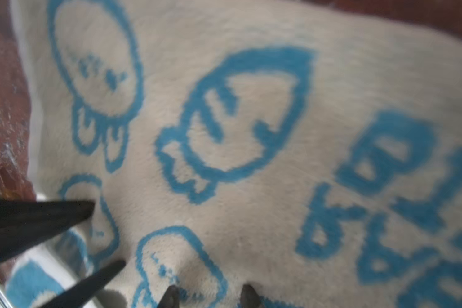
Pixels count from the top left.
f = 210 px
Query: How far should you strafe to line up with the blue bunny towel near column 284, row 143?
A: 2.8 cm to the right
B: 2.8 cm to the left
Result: A
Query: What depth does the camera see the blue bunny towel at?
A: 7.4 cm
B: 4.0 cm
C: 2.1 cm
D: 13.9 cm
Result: A
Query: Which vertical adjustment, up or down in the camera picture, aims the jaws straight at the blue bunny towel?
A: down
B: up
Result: B
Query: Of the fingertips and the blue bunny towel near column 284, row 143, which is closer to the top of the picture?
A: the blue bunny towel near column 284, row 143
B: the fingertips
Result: A
